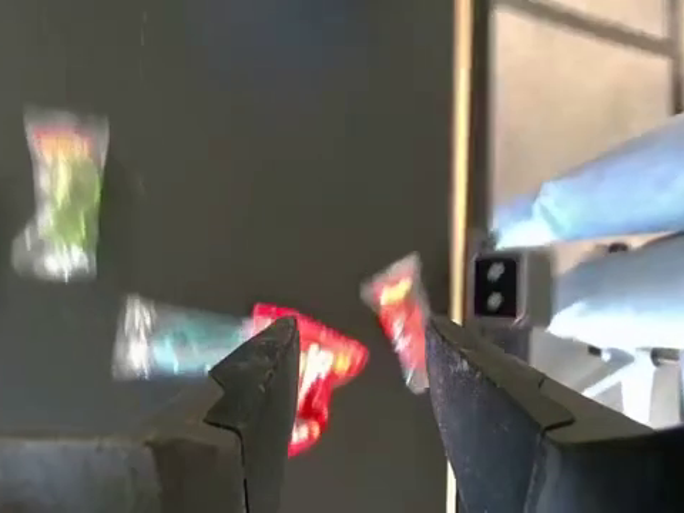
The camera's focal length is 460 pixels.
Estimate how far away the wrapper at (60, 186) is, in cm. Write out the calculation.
Real span ≈ 8.6 cm
Opposite edges: (52, 279), (68, 113)
Apparent span = √((68 - 52)² + (279 - 113)²) = 167 px
Depth = focal length · real span / apparent span = 460 · 8.6 / 167 = 23.7 cm
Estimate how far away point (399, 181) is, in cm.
30.0
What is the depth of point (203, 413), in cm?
6.1
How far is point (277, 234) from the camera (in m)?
0.27
